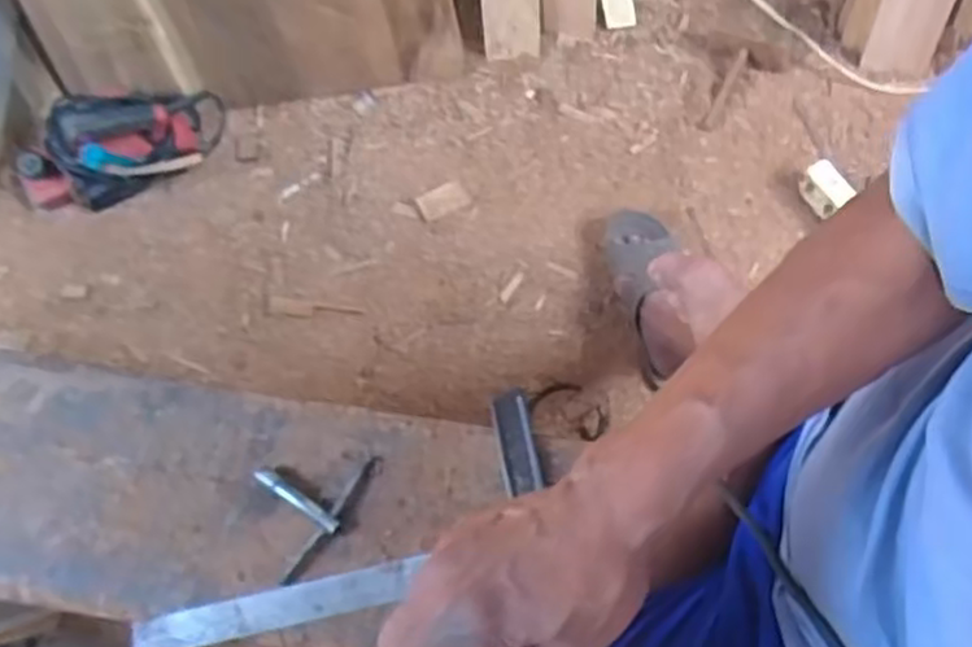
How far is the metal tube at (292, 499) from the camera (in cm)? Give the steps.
Edge pixels: (257, 469), (338, 529)
Actual span ≈ 7.3 cm
Span in the image = √((338 - 257)² + (529 - 469)²) = 101 px
Focal length ≈ 910 px
Distance from the camera = focal length · actual span / span in the image = 910 · 7.3 / 101 = 65.8 cm
